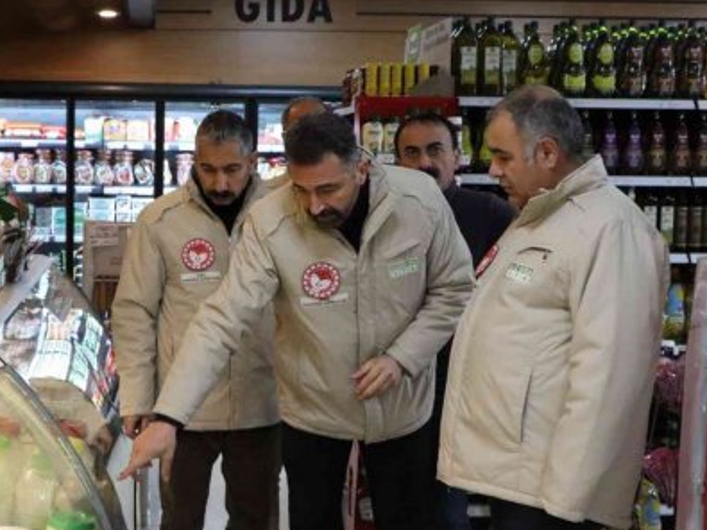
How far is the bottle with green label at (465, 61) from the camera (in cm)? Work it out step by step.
Edges: (466, 17), (466, 95)
Real size: about 34.7 cm
Size in the image = 95 - 17 = 78 px
Focal length: about 1200 px
Distance from the camera = focal length * real size / size in the image = 1200 * 34.7 / 78 = 533.8 cm
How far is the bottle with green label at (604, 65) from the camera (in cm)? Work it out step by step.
Edges: (603, 26), (602, 96)
Real size: about 31.6 cm
Size in the image = sqrt((603 - 602)^2 + (96 - 26)^2) = 70 px
Distance from the camera = focal length * real size / size in the image = 1200 * 31.6 / 70 = 541.7 cm
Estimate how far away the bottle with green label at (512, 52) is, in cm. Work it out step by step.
Edges: (508, 20), (509, 90)
Real size: about 31.3 cm
Size in the image = sqrt((509 - 508)^2 + (90 - 20)^2) = 70 px
Distance from the camera = focal length * real size / size in the image = 1200 * 31.3 / 70 = 536.6 cm
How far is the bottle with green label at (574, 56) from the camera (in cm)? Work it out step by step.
Edges: (572, 25), (572, 95)
Real size: about 31.1 cm
Size in the image = 95 - 25 = 70 px
Distance from the camera = focal length * real size / size in the image = 1200 * 31.1 / 70 = 533.1 cm
